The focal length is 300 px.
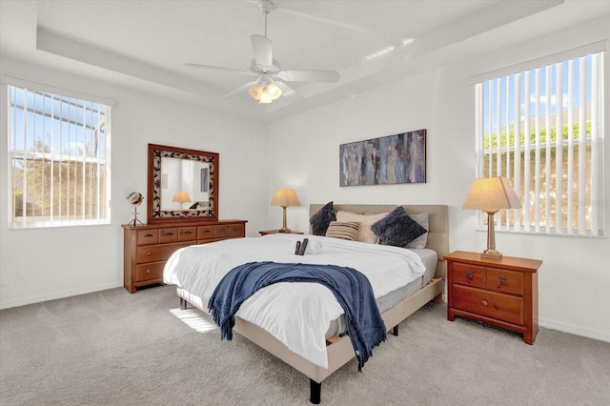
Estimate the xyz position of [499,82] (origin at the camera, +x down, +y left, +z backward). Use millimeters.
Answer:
(-1264, -2043, -3104)

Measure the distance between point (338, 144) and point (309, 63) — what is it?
4.10 ft

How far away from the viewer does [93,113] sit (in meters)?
3.87

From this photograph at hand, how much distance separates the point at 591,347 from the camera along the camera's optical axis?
2385 millimetres

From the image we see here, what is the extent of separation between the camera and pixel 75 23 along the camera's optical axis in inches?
115

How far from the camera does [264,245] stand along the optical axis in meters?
3.11

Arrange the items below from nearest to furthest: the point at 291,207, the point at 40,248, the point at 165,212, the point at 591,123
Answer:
the point at 591,123
the point at 40,248
the point at 165,212
the point at 291,207

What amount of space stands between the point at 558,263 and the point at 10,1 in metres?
5.16

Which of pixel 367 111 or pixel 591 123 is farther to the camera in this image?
pixel 367 111

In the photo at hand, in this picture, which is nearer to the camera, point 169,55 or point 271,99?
point 271,99

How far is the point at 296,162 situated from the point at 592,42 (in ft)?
12.5

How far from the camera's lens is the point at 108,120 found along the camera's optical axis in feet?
13.0

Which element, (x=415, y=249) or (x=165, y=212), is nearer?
(x=415, y=249)

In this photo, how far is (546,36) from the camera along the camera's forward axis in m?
2.79

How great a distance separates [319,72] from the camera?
106 inches

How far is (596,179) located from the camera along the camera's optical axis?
2555 millimetres

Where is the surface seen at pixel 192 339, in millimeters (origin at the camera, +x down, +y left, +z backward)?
(1157, 955, -2504)

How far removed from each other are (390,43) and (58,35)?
11.7 ft

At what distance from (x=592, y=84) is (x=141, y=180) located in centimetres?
517

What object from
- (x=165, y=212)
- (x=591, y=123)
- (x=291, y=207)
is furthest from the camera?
(x=291, y=207)

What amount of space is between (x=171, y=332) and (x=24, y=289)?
2.11 metres

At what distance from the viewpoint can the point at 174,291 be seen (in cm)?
386

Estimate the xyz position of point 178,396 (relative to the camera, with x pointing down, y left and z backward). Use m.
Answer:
(1.17, 0.76, -1.78)
